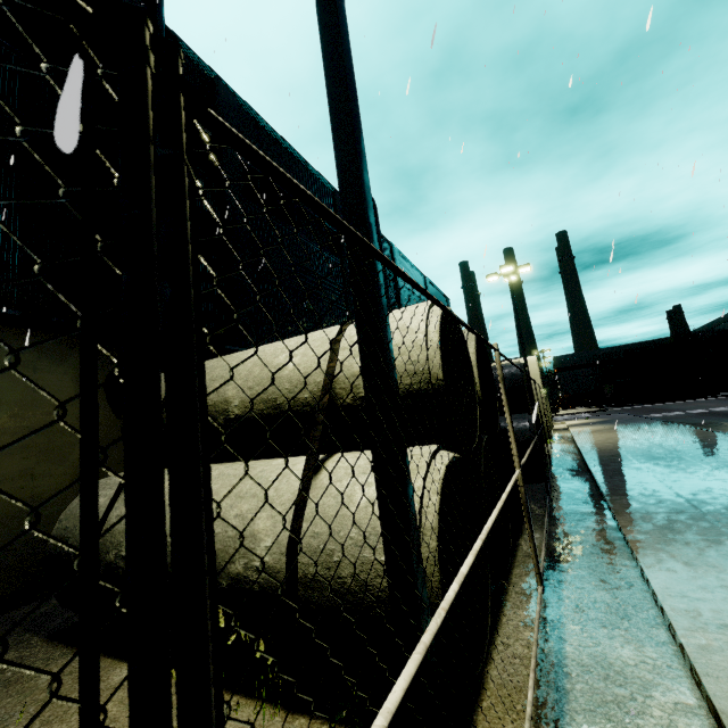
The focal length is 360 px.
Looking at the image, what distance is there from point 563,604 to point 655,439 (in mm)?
14575

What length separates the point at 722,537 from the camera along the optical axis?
196 inches

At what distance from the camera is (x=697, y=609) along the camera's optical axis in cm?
348

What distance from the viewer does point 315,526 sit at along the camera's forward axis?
127 inches

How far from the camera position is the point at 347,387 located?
4211 millimetres

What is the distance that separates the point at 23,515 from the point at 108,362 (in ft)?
10.7

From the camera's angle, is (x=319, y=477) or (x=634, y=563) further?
(x=634, y=563)

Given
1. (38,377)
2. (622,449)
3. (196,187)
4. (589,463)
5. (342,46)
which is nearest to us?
(196,187)

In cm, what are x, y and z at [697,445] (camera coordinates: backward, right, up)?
(-1241, 1138, -277)

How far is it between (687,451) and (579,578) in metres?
10.2

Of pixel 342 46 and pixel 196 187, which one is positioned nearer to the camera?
pixel 196 187

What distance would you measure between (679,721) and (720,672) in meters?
0.51

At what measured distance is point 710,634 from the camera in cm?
312

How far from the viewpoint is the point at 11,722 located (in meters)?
3.32

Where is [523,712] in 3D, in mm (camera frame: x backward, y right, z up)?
(-2752, 1208, -2636)

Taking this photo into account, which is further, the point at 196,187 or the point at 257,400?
the point at 257,400

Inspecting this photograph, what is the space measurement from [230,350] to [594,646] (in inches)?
419

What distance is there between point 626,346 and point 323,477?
275ft

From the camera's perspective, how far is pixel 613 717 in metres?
2.62

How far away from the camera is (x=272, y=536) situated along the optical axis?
3.38 m

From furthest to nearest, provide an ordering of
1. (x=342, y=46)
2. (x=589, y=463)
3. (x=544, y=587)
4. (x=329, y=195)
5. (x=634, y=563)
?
1. (x=329, y=195)
2. (x=589, y=463)
3. (x=634, y=563)
4. (x=544, y=587)
5. (x=342, y=46)

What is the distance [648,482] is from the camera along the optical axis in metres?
8.32

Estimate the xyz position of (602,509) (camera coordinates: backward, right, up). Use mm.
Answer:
(-7473, 4892, -2977)
